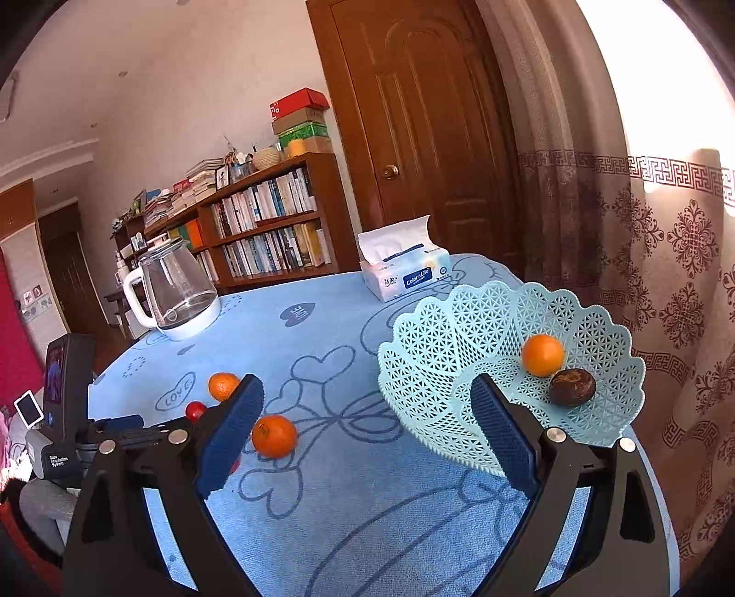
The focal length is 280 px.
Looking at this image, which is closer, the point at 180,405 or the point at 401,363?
the point at 401,363

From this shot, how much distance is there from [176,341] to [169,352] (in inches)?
1.63

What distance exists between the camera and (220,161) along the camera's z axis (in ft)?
4.30

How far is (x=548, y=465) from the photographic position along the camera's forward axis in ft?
0.19

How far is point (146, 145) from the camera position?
1547 millimetres

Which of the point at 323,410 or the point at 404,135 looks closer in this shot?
the point at 323,410

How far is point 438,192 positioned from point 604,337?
1129mm

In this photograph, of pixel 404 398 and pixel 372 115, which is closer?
pixel 404 398

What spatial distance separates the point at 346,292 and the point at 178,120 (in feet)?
6.53

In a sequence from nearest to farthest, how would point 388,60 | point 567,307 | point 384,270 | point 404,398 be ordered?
point 404,398
point 567,307
point 384,270
point 388,60

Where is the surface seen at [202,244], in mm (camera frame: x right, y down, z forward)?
(-1059, -366, 1611)

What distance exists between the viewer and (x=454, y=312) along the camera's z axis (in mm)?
277

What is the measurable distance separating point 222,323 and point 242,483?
365 mm

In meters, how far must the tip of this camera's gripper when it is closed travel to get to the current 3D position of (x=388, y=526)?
0.11

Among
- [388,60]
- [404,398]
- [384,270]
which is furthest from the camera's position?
[388,60]

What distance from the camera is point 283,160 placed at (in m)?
1.16

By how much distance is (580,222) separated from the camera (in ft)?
2.04

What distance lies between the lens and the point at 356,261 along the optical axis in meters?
1.41

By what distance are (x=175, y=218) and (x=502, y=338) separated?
75.61 inches

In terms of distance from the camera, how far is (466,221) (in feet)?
3.88

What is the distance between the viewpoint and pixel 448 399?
0.22 m

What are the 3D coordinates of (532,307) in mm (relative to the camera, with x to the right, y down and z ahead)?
(172, 7, 255)

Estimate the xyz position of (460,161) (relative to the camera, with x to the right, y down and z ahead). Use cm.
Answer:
(42.1, -60.9, 107.8)

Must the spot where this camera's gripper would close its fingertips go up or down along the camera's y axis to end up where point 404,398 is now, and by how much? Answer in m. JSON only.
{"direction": "down", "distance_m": 0.035}

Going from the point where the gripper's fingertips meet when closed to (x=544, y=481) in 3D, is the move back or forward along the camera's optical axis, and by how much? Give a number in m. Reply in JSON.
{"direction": "back", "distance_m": 0.079}

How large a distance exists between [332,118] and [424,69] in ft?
1.66

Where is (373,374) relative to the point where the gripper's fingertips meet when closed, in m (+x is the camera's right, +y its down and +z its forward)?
(0.008, 0.039, 0.153)
